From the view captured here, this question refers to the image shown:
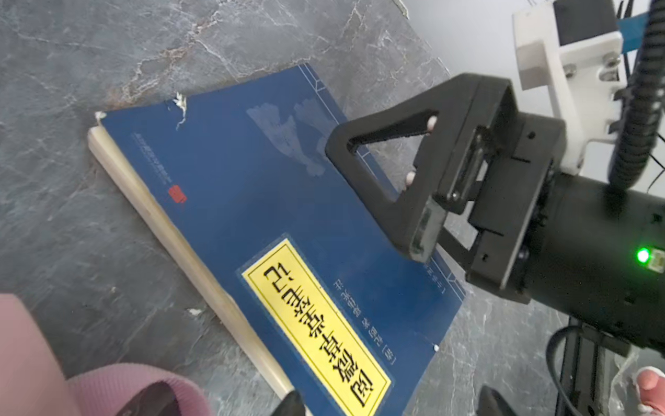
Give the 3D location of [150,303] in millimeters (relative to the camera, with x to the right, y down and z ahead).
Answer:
(-74, 37, 164)

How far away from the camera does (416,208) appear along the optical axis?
0.395ft

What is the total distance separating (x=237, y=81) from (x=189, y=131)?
5.7 centimetres

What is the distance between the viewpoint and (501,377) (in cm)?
23.9

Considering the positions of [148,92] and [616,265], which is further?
[148,92]

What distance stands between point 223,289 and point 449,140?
109 millimetres

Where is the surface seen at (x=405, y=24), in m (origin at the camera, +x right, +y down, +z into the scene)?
(0.072, -0.164, 0.325)

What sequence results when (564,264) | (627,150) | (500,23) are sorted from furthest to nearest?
(500,23) → (564,264) → (627,150)

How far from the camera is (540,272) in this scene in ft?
0.421

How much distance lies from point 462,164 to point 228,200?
0.109 metres

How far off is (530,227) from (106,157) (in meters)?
0.172

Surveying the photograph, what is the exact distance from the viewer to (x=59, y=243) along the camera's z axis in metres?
0.157

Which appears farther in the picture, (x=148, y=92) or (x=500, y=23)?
(x=500, y=23)

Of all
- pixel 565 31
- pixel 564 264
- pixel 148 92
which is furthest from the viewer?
pixel 148 92

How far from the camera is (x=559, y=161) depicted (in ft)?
0.406

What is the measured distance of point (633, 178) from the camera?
0.106 meters

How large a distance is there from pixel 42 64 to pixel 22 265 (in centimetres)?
8.2

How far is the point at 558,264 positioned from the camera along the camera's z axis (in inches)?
4.84

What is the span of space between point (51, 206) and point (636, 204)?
226 mm

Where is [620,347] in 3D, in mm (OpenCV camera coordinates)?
(114, 52, 121)

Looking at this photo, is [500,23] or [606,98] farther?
[500,23]

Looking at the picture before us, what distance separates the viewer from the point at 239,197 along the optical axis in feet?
0.580

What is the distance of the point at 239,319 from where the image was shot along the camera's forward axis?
161 mm
